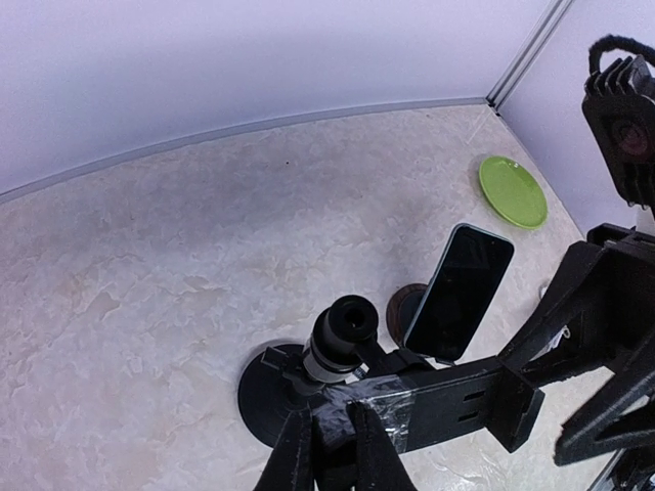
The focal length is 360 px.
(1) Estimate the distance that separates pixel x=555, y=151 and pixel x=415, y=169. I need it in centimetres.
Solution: Around 39.3 centimetres.
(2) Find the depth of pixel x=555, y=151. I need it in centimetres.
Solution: Around 66.7 centimetres.
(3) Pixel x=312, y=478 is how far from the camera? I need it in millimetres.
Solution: Around 62 millimetres.
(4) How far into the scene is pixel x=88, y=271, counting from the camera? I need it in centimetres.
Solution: Around 35.3 centimetres.
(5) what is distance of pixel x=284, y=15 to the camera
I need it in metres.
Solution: Around 0.386 metres.
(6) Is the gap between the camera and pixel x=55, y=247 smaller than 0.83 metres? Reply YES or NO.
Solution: YES.
